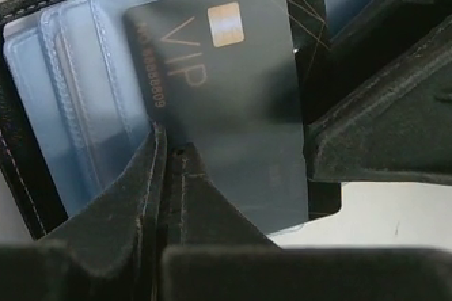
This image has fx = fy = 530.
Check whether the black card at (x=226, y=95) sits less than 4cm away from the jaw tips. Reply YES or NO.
YES
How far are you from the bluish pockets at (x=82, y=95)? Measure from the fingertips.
That's about 1.3in.
